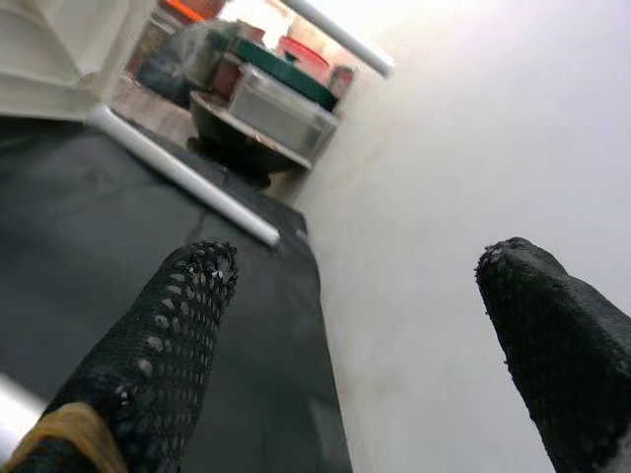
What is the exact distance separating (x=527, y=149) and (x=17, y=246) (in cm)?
54.3

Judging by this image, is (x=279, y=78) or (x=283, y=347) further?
(x=279, y=78)

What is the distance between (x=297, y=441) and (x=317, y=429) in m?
0.036

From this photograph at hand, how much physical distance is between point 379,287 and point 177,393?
0.551 m

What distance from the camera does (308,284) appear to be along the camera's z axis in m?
0.690

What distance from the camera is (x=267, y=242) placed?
0.738 m

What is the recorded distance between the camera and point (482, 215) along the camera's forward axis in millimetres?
485

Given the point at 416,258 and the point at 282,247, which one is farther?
the point at 282,247

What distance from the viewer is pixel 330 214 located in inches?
34.91

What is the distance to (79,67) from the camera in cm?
55.3

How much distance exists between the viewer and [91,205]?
48.9 centimetres

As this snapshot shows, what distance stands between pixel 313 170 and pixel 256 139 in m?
0.176

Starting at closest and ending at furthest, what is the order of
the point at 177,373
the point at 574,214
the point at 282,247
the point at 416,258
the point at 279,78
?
the point at 177,373
the point at 574,214
the point at 416,258
the point at 282,247
the point at 279,78

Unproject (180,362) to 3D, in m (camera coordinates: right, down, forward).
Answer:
(-0.023, 0.022, 0.068)

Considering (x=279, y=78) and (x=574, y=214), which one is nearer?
(x=574, y=214)

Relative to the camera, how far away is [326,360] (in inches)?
19.78

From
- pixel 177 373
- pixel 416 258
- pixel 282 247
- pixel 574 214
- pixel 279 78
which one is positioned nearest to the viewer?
pixel 177 373

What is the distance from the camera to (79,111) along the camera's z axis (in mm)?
615

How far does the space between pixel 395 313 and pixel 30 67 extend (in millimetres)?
551

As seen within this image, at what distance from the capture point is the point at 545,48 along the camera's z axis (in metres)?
0.529

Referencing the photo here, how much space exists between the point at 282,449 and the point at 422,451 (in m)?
0.148

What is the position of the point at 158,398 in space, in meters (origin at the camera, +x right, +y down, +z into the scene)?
(-0.024, 0.025, 0.061)

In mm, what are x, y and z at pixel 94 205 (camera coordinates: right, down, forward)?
(-273, -33, 493)
